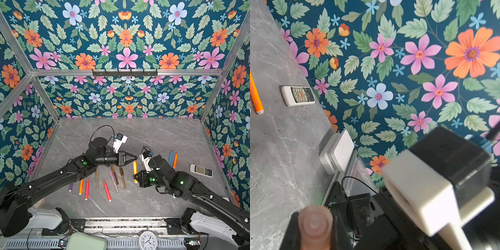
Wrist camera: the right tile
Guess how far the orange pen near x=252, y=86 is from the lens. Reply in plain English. 0.330 m from the camera.
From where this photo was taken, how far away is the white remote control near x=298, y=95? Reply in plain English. Estimated at 0.475 m.
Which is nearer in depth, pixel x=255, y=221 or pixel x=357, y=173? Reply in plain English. Pixel x=255, y=221 is the nearer one.
